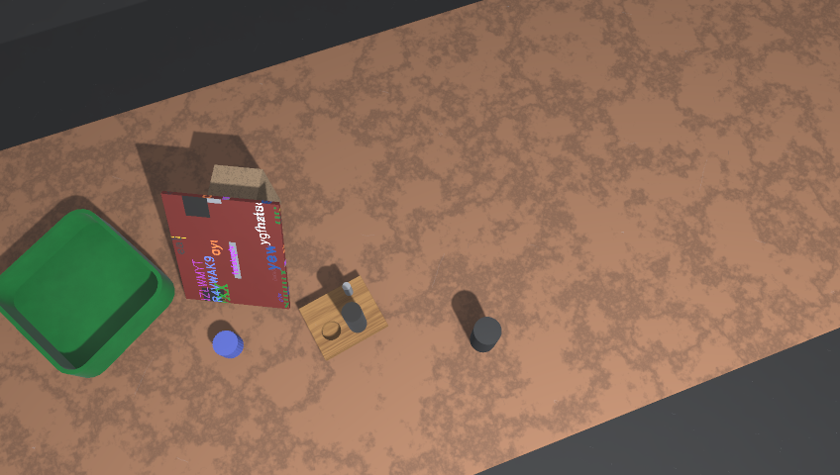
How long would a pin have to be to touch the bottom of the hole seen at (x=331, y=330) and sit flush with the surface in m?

0.01 meters

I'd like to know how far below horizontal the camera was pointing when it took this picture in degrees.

71°

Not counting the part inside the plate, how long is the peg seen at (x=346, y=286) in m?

0.03 meters

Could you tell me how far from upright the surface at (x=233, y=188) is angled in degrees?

90°

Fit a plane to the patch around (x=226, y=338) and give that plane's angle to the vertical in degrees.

90°

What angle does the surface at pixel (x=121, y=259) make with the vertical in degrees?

90°

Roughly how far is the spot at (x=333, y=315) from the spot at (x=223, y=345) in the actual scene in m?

0.12 meters

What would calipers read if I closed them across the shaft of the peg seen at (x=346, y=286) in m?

0.01 meters

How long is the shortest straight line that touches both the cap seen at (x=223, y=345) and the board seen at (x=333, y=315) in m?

0.07 meters

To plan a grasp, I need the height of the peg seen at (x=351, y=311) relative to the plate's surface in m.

0.06 meters

